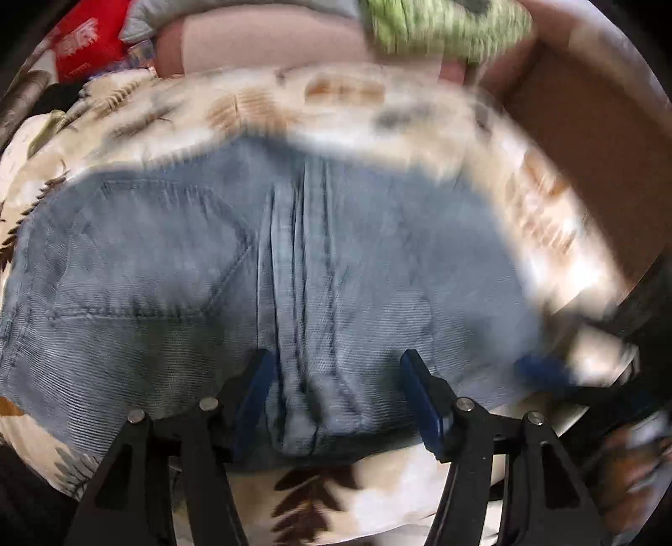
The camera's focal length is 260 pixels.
<question>If you measured from the camera, how much farther would the leaf-print blanket located at column 261, row 105 be than the spot at pixel column 166, row 132? Answer in a sentence.</question>
<answer>The gap is 1.8 inches.</answer>
<question>If you measured from the camera, how much farther would the spot at pixel column 517, row 113 be than the spot at pixel column 400, row 326? Answer in a sentence.</question>
<answer>The gap is 12.9 inches.</answer>
<question>Which is nearer to the camera, would you say: the spot at pixel column 368, row 441 or the pants located at column 261, row 269? Answer in a sentence.</question>
<answer>The spot at pixel column 368, row 441 is closer to the camera.</answer>
<question>Between the back pocket located at column 151, row 251 and the spot at pixel column 182, row 96, which is nearer the lens? Answer in a sentence.</question>
<answer>I'd say the back pocket located at column 151, row 251.</answer>
